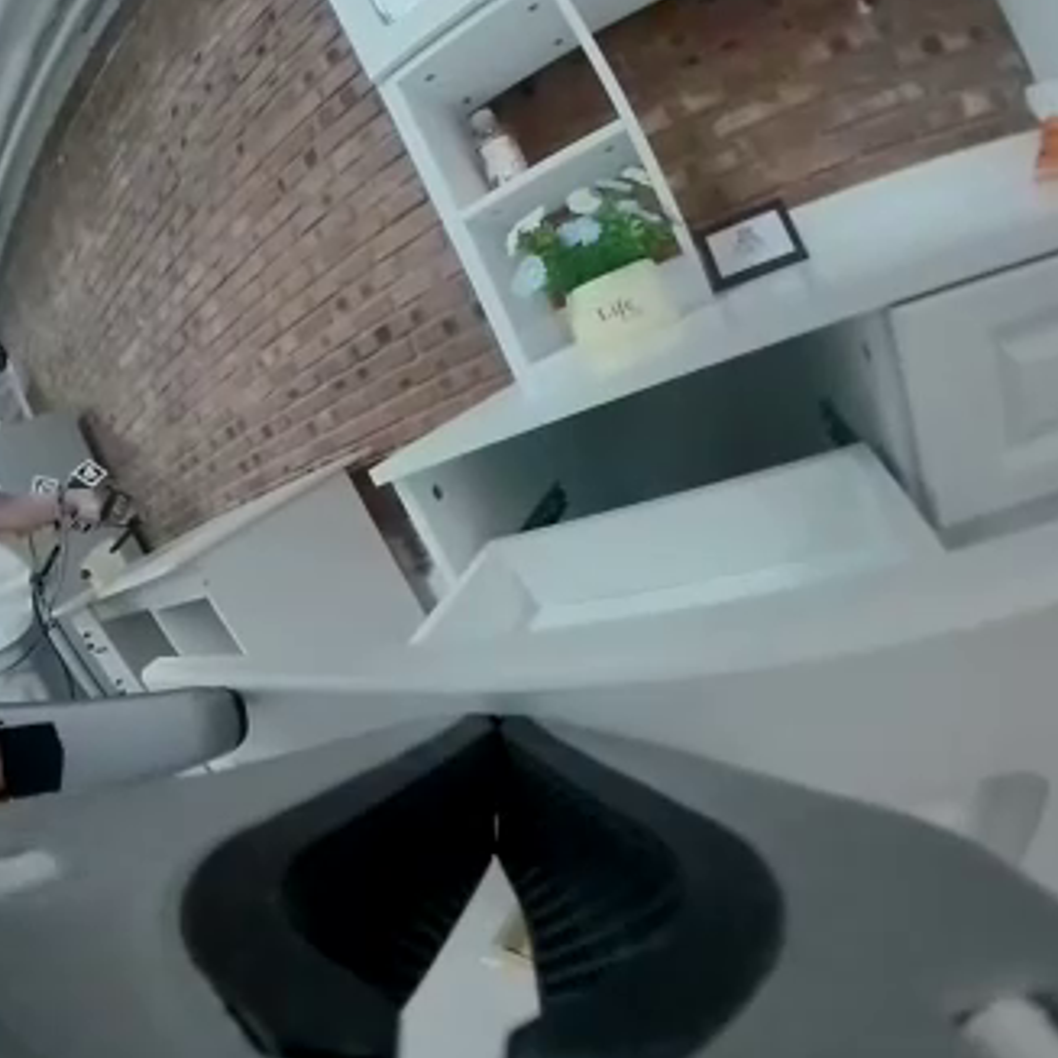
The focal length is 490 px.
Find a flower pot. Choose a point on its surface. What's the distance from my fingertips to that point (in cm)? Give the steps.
Where the fingertips would meet: at (467, 699), depth ≈ 10.7 cm
Flower pot: at (619, 312), depth ≈ 50.3 cm
Ahead = object depth − fingertip depth = 50.3 − 10.7 = 39.6 cm
Right of the fingertips ≈ 13.8 cm
Down from the fingertips ≈ -22.3 cm
Distance = √(ahead² + right² + down²) = √(39.6² + 13.8² + (-22.3)²) = 47.5 cm
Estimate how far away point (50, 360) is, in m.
1.851
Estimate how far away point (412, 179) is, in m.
0.965
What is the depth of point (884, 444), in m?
0.301
